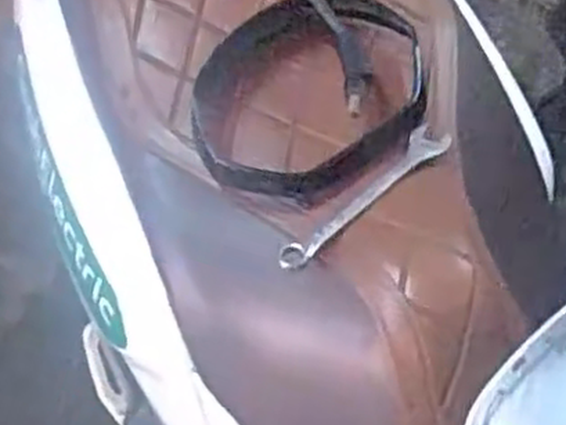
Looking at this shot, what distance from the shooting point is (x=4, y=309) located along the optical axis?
1428 millimetres

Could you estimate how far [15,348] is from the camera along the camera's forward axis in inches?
55.11

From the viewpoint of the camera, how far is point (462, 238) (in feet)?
2.099

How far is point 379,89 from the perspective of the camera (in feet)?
2.330

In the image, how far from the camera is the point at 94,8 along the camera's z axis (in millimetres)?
745

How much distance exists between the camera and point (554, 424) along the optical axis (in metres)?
0.479

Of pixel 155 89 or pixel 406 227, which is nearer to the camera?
pixel 406 227

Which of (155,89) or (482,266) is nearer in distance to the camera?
(482,266)

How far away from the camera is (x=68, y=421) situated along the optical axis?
1347 mm

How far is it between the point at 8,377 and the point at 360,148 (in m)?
0.888

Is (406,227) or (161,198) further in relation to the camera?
(161,198)

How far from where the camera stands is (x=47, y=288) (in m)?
1.428

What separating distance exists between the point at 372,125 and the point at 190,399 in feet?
1.306

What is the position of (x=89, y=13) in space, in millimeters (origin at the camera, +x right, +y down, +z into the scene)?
(-159, -163, 751)

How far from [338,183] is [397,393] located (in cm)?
15.7

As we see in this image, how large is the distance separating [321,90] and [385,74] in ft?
0.166

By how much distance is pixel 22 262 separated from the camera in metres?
1.450

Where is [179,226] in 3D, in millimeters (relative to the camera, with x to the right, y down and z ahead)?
(-82, 11, 726)

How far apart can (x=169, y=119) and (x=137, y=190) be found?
0.217ft

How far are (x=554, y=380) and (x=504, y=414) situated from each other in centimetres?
3.3

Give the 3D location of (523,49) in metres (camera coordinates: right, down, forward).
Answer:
(0.436, -0.297, 1.716)
